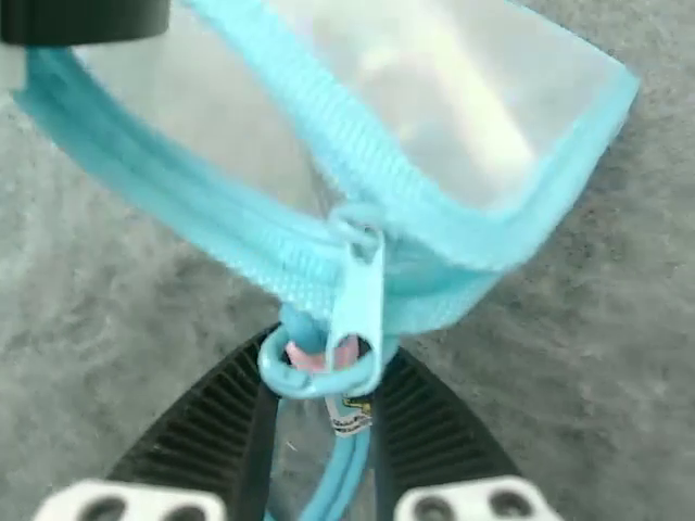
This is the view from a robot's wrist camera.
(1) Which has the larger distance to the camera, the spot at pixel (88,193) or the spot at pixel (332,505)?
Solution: The spot at pixel (88,193)
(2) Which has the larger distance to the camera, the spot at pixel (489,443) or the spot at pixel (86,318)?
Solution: The spot at pixel (86,318)
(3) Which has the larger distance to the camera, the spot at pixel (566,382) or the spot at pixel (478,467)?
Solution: The spot at pixel (566,382)
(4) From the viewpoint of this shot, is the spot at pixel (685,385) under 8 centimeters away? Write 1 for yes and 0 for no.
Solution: 0
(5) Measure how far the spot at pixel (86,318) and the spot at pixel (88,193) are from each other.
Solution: 6.0 centimeters
